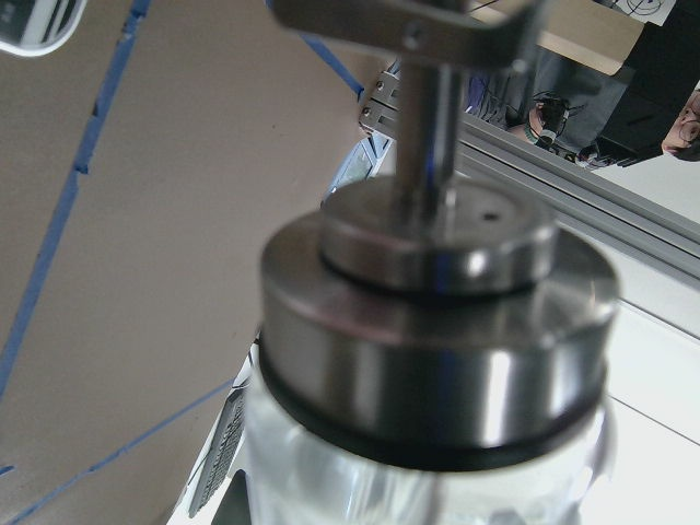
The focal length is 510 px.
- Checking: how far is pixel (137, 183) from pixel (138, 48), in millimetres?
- ~79 millimetres
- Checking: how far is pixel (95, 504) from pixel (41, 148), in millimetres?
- ~389 millimetres
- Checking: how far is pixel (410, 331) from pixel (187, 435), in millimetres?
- ~535 millimetres
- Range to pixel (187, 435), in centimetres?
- ~62.7 centimetres
